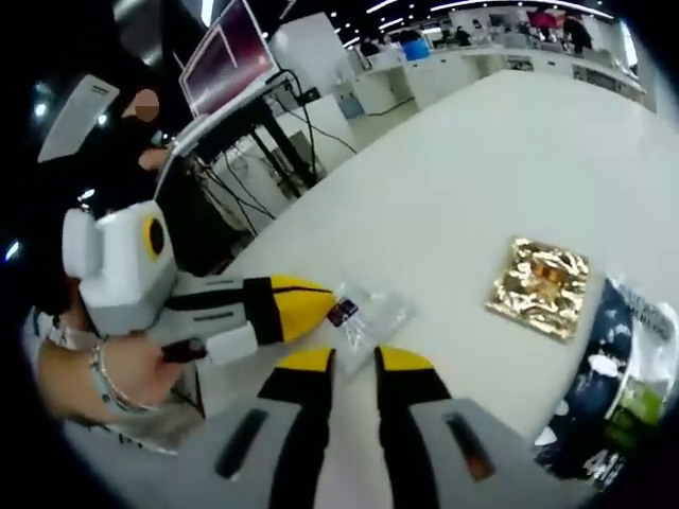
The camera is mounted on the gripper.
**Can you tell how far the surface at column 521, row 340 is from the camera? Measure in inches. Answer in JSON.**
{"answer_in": 3.5}

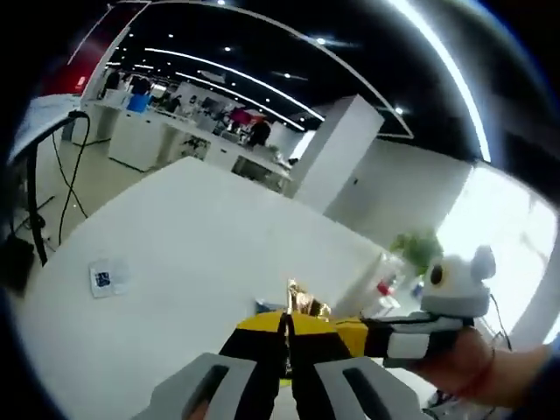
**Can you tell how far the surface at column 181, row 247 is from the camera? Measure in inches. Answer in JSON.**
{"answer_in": 12.1}

